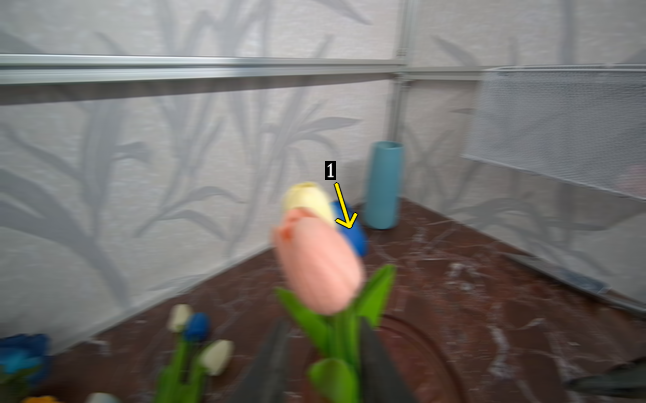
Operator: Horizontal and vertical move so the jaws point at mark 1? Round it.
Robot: Right: 2 cm, up: 0 cm.
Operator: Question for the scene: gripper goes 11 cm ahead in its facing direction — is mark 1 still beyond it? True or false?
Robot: False.
